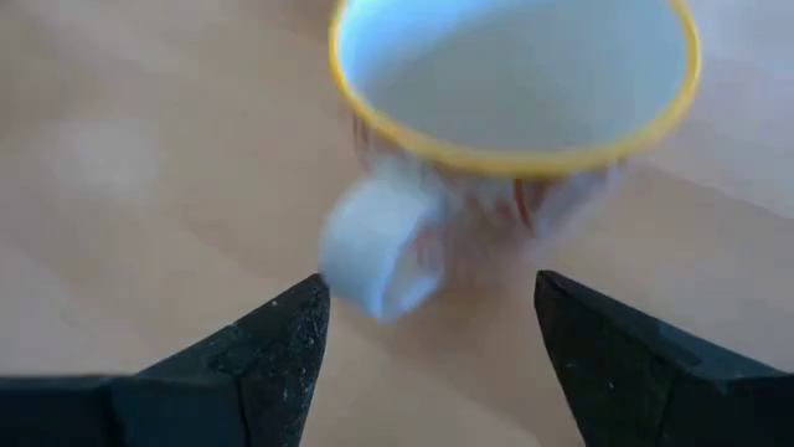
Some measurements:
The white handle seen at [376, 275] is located 2 cm from the end effector's fingertips.
